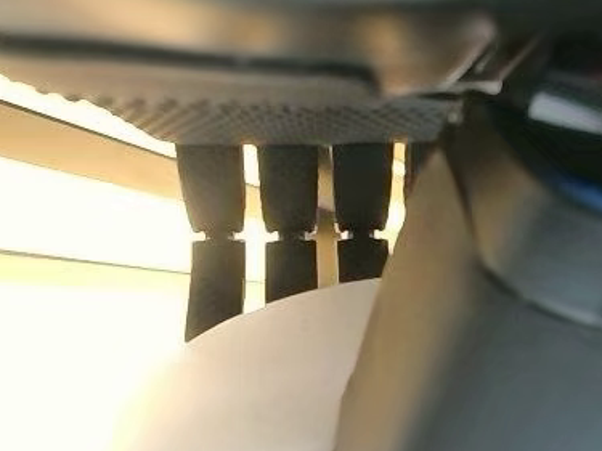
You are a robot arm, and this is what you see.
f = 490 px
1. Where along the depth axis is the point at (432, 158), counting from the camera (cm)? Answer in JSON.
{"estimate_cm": 6.5}
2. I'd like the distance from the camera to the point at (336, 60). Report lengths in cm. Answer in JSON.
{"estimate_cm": 6.8}
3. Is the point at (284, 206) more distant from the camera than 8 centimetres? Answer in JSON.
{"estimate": true}
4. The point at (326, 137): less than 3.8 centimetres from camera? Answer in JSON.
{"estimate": false}
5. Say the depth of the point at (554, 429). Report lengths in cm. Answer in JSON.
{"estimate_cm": 5.8}
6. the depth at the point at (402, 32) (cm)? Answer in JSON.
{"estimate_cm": 6.5}
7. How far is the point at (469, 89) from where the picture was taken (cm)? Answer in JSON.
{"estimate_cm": 6.7}
